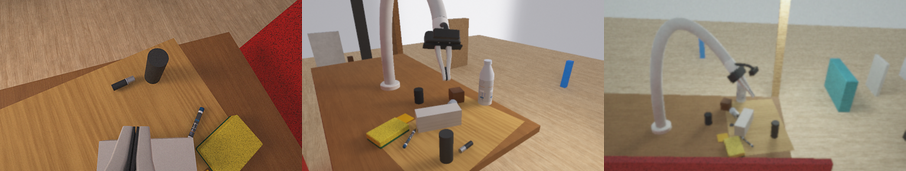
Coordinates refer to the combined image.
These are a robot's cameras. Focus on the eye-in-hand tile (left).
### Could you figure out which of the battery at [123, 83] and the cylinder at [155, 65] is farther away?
The battery

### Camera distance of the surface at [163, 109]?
~29.6 cm

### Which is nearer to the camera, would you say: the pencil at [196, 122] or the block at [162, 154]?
The block

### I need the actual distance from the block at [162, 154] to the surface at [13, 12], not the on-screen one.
~172.0 cm

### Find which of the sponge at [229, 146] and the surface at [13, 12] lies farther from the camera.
The surface at [13, 12]

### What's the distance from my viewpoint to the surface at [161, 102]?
~30.1 cm

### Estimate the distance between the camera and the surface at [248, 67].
~35.7 cm

